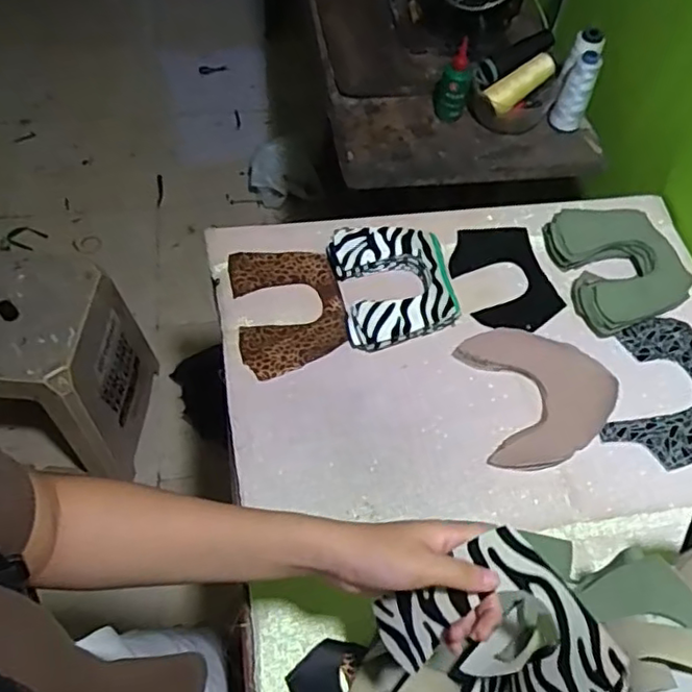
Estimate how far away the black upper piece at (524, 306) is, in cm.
81.3
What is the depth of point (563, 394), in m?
0.717
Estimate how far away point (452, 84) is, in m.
0.915
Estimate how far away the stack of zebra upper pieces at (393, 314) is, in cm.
77.6
